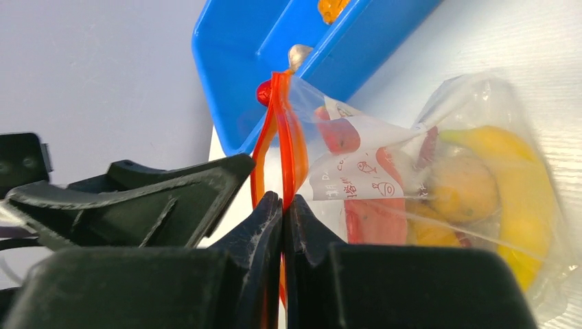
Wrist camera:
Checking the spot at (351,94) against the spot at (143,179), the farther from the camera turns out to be the spot at (351,94).
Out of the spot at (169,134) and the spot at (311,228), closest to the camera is the spot at (311,228).
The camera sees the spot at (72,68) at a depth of 0.558 m.
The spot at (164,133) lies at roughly 0.685 m from the camera.
